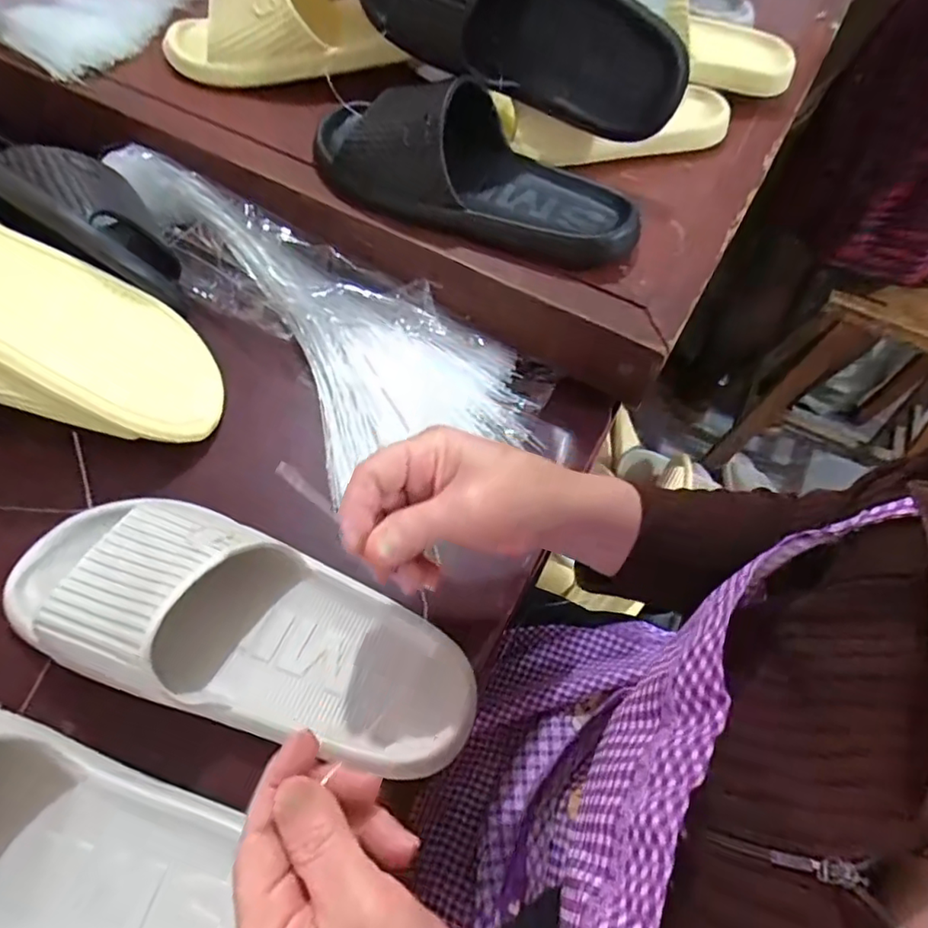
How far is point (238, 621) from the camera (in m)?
0.307
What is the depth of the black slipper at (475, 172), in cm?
45.7
